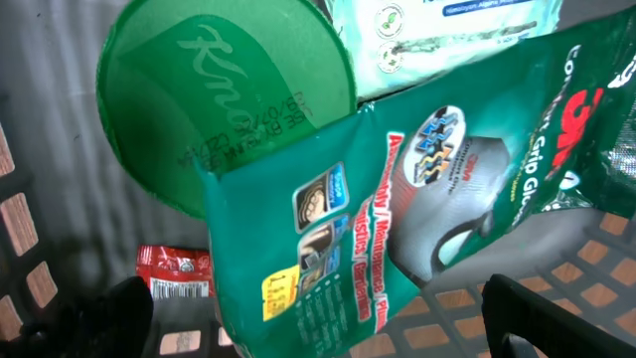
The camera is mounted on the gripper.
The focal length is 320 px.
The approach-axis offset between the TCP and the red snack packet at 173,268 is 0.07 m.
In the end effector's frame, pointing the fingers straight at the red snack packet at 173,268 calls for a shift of 0.08 m to the left and 0.06 m down.
